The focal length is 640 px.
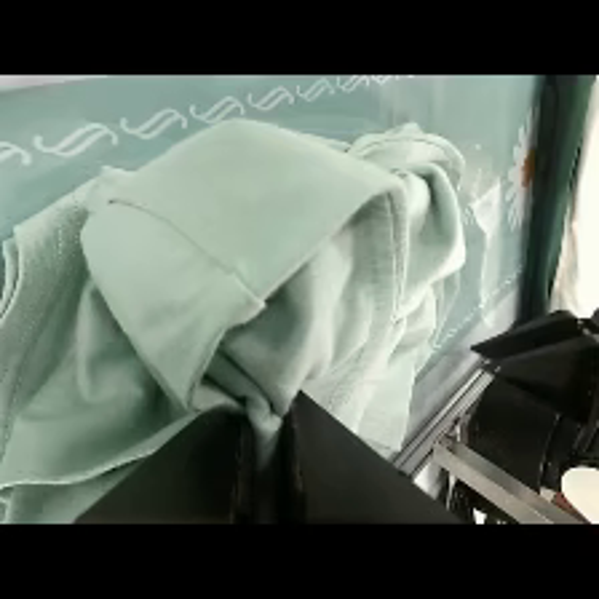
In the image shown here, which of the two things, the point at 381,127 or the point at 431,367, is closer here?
the point at 381,127

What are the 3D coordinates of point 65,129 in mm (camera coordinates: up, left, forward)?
(60, 71, 213)

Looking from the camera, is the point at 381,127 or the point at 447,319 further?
the point at 447,319

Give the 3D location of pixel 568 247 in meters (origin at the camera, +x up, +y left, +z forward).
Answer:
(0.067, -0.308, 0.683)

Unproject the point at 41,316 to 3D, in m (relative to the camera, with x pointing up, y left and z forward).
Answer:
(-0.002, 0.079, 0.213)

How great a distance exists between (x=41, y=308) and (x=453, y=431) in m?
0.460

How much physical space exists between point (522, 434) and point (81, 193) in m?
0.502

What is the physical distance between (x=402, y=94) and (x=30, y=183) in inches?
9.93

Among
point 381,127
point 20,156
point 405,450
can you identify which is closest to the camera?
point 20,156

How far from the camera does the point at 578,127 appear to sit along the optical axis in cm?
59.7

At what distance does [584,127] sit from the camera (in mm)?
600

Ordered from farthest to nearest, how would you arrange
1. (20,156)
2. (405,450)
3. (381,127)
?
(405,450) > (381,127) > (20,156)

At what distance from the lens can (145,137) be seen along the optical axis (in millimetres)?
240

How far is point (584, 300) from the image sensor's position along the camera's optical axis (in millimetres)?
720

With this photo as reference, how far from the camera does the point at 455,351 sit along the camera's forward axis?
0.579 metres

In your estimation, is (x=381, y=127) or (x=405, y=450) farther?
(x=405, y=450)

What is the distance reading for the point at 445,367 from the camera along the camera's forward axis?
565 millimetres

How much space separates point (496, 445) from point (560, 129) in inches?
11.84

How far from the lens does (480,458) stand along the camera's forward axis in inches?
22.47

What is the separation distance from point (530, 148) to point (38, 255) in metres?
0.524

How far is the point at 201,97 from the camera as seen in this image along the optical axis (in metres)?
0.258

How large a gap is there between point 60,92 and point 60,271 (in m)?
0.058

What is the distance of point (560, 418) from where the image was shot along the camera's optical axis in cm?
58.8
